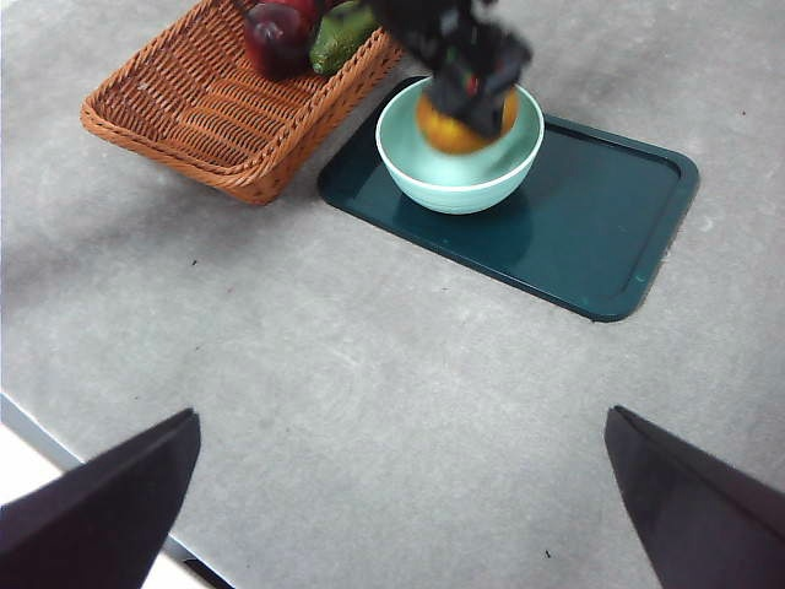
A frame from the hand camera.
(1) Find the depth of the tray at x=579, y=238.
Solution: 0.400 metres from the camera.
(2) How should the jaws travel relative to themselves to get to the green fruit at x=350, y=23?
Solution: You'd move 0.045 metres to the left, 0.115 metres up and 0.424 metres forward.
(3) Side of the tray at x=579, y=238 with respect to the end effector: left or right?
Solution: It's right for the tray at x=579, y=238.
